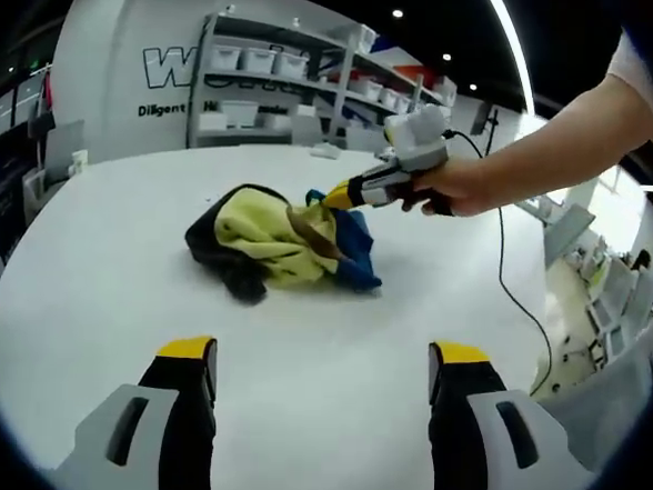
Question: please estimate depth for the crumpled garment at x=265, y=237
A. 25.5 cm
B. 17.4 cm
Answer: A

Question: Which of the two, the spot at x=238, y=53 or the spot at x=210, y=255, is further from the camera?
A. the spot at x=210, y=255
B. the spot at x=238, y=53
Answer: B

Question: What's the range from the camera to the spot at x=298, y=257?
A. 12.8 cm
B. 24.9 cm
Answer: B

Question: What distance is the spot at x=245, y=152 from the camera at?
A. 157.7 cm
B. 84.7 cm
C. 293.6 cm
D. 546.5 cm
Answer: B

